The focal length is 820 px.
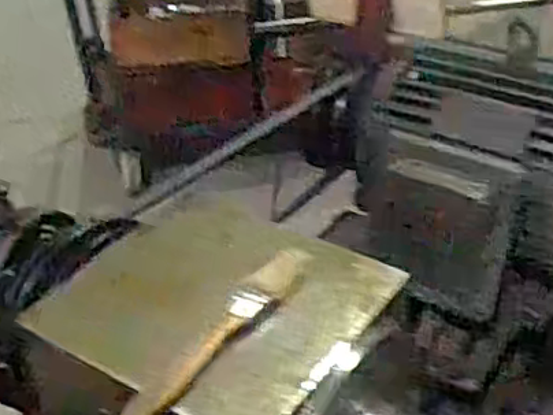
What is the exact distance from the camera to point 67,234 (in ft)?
1.985

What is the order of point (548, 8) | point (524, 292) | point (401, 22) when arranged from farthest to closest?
point (548, 8) > point (401, 22) > point (524, 292)

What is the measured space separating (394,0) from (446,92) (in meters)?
0.291

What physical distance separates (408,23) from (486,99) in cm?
30.2

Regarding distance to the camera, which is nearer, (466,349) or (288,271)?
(288,271)

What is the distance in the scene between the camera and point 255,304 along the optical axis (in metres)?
0.453

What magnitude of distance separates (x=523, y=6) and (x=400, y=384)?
29.92 inches

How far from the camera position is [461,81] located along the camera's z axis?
72.3 centimetres

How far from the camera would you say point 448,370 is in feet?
2.362

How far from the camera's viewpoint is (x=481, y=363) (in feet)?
2.375

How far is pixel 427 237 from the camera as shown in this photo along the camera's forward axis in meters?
0.734

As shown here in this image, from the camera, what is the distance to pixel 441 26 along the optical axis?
984 mm

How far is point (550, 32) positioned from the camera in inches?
49.62

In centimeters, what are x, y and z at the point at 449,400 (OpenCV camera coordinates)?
(15.4, 17.2, 72.3)

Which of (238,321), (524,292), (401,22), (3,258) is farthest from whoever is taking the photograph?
(401,22)

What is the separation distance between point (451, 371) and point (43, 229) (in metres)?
0.371

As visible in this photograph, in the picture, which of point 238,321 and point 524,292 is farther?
point 524,292

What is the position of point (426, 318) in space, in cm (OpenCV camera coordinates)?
(13.2, 9.8, 71.8)

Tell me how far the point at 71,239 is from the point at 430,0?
1.814 feet

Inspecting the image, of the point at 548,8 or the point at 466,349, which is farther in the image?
the point at 548,8

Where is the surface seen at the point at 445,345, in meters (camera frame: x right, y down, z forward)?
(0.150, 0.123, 0.720)

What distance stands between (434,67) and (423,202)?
0.398ft

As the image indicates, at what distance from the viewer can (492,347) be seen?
72.4cm
